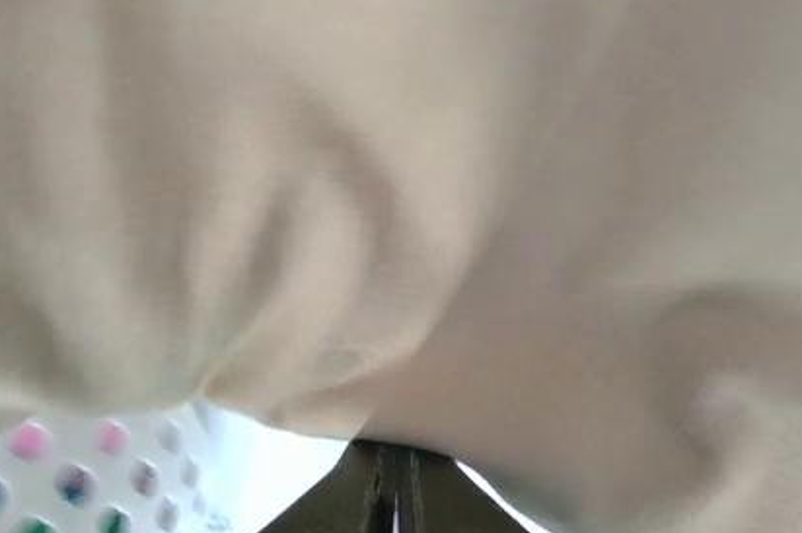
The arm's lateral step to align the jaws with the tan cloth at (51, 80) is 60 millimetres left.
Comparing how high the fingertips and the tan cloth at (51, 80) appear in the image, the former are lower.
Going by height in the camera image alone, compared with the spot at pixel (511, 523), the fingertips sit higher.
